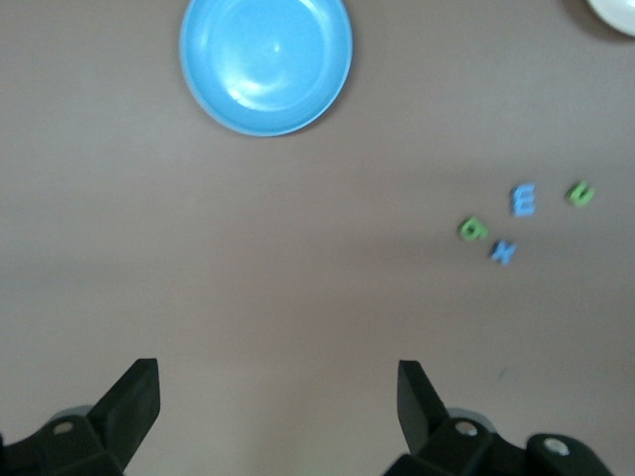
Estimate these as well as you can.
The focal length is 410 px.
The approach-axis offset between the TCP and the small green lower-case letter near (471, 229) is 371 millimeters.
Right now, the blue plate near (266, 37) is 437 millimeters from the gripper tips.
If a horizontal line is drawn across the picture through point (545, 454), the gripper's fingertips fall above it.
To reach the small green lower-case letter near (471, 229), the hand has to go right.
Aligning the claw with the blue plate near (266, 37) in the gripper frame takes 35 millimeters to the left and 265 millimeters up.
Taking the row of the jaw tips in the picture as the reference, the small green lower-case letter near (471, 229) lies above it.
